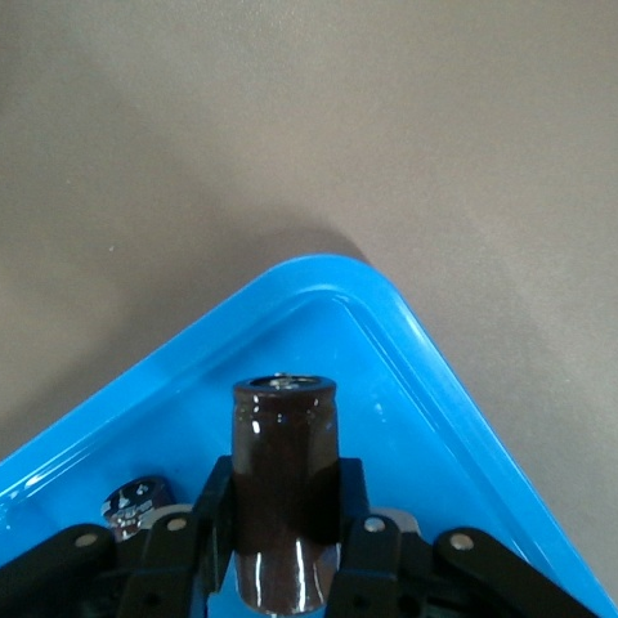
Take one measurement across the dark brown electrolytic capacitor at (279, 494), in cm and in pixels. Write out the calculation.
True size ≈ 2.9 cm
Opposite edges: (236, 494), (339, 494)
Size in the image = 339 - 236 = 103 px
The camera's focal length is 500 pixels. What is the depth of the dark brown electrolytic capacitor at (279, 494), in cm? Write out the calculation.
Distance = focal length * true size / size in the image = 500 * 2.9 / 103 = 14.1 cm
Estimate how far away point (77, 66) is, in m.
0.198
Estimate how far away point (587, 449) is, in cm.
23.9
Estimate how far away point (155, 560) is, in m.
0.100
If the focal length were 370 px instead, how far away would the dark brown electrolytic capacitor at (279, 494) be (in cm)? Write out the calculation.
Distance = focal length * true size / size in the image = 370 * 2.9 / 103 = 10.4 cm
